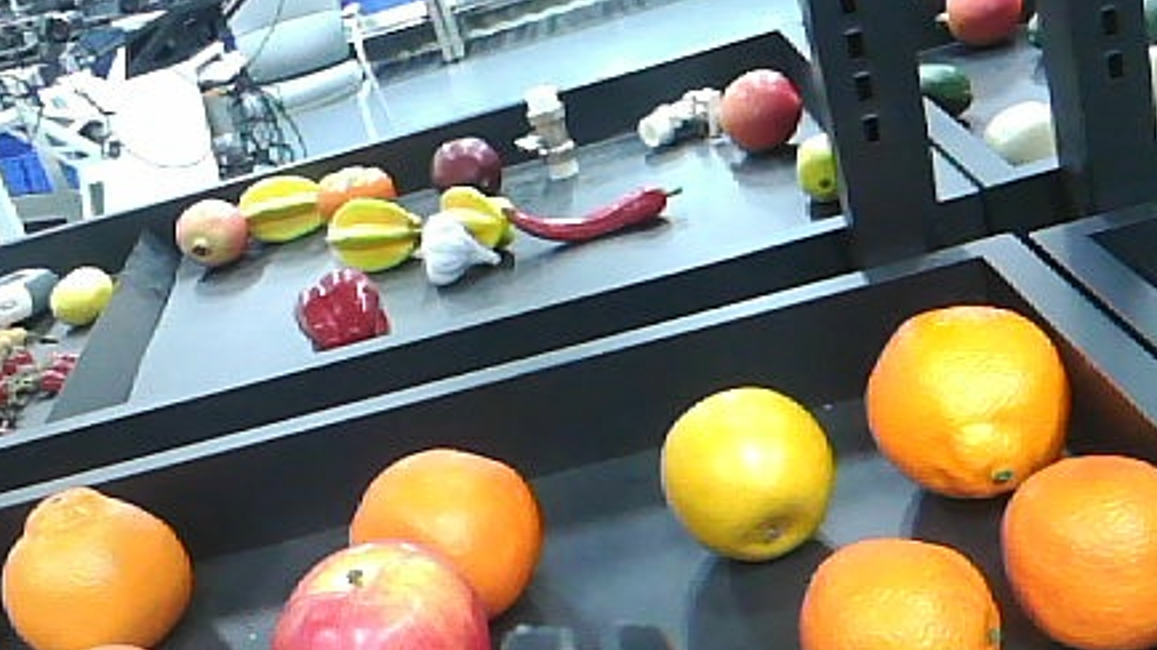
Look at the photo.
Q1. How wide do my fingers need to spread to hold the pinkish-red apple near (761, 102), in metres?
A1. Roughly 0.075 m.

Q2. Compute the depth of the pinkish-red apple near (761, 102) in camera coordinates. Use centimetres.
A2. I'd estimate 127.0 cm.

